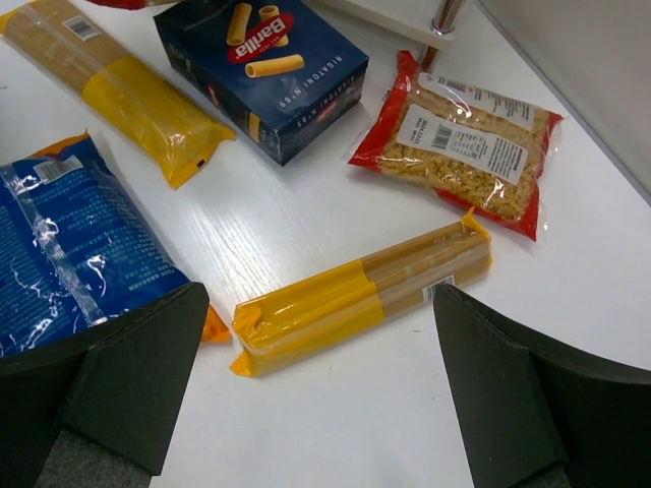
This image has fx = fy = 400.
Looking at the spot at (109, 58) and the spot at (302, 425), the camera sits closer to the spot at (302, 425).
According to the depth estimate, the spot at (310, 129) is 44.3 cm from the camera.
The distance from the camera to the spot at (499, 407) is 9.1 cm.
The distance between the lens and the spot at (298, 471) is 36.2 cm.
